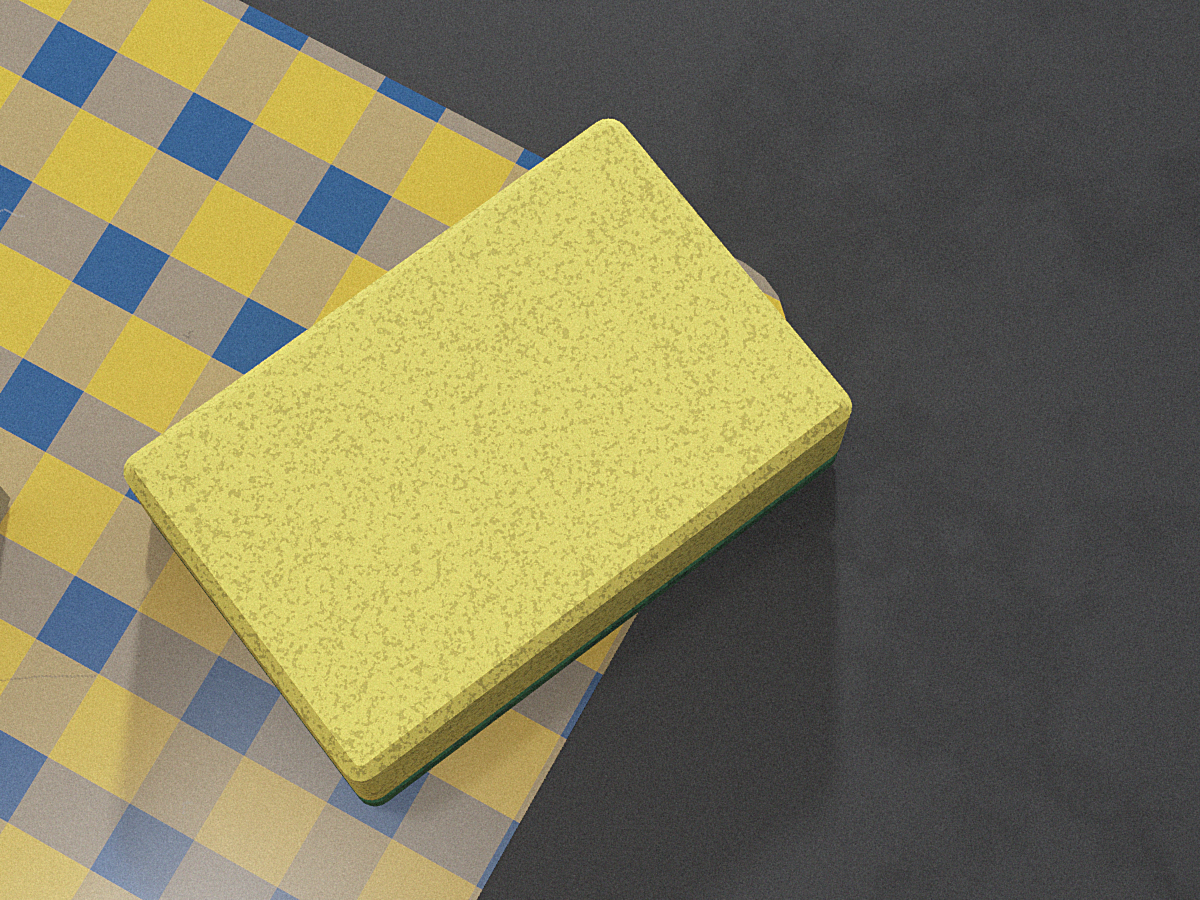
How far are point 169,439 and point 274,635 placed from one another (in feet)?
0.12

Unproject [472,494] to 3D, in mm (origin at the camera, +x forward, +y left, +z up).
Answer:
(409, 20, -7)

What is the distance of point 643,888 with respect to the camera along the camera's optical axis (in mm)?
423

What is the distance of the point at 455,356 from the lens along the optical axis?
16.33 inches

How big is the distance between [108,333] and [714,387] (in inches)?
4.18

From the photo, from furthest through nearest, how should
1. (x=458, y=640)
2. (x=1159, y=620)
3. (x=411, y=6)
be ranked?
(x=411, y=6) > (x=1159, y=620) > (x=458, y=640)

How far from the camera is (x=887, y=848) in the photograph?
0.42m

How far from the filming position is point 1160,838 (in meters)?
0.42

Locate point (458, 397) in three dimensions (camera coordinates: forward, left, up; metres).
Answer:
(0.413, 0.022, 0.008)

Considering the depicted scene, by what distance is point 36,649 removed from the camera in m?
0.43

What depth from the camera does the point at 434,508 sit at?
40.8cm

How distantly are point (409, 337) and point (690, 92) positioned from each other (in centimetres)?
7.7

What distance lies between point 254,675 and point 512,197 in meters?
0.09

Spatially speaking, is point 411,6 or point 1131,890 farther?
point 411,6

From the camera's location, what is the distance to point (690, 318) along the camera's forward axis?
41.6cm

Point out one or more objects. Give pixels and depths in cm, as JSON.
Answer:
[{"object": "sponge", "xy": [491, 458], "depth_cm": 41.0}]

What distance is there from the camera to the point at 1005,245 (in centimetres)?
45.2
